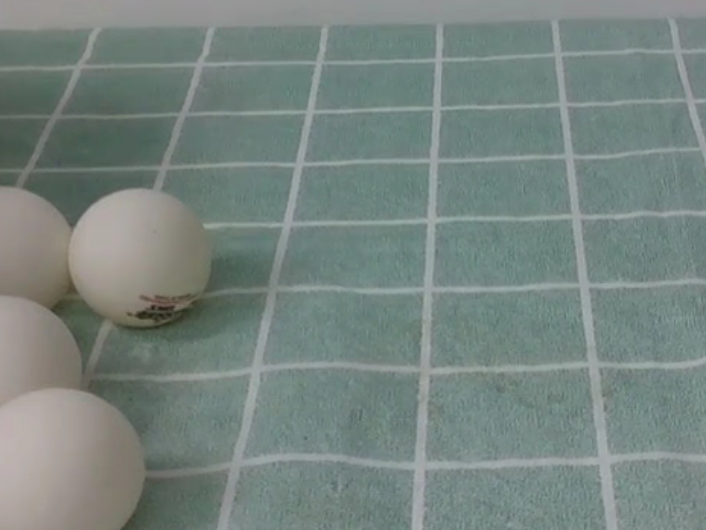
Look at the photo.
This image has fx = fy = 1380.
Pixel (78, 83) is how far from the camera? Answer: 0.572 metres.
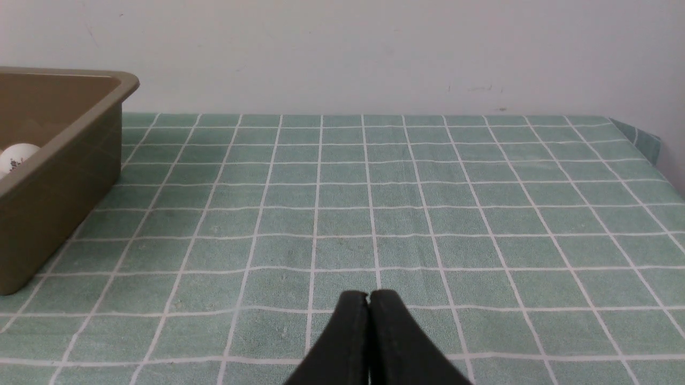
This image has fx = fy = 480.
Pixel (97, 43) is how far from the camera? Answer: 0.557 metres.
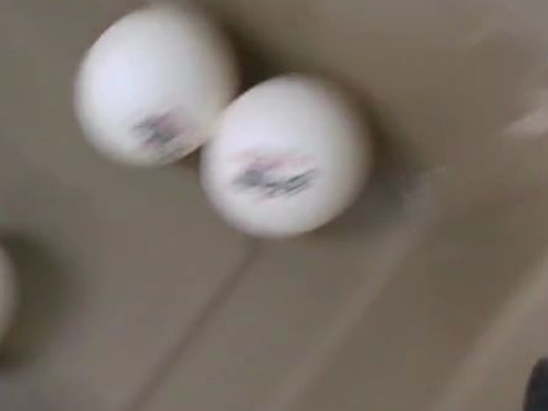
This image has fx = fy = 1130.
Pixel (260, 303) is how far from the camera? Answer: 0.323 metres.
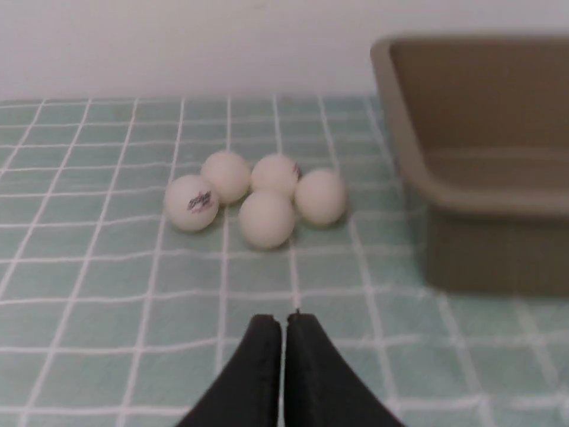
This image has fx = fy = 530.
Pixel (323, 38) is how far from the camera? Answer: 0.543 metres.
